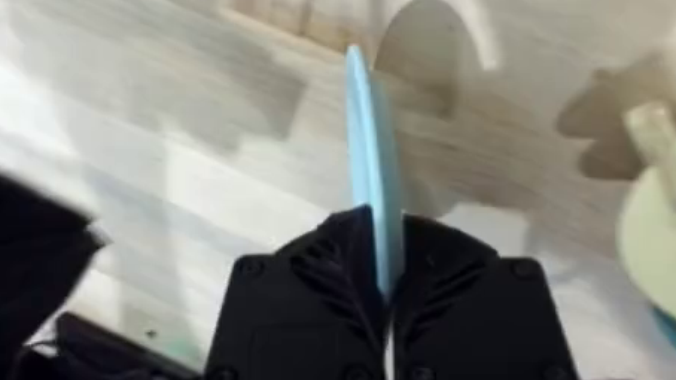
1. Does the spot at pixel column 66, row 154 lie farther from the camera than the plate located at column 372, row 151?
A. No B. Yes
B
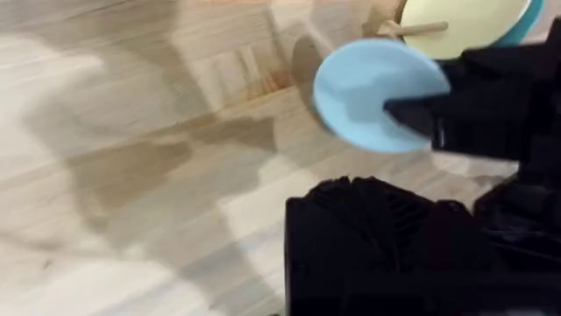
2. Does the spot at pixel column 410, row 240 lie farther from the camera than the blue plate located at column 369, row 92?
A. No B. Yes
A
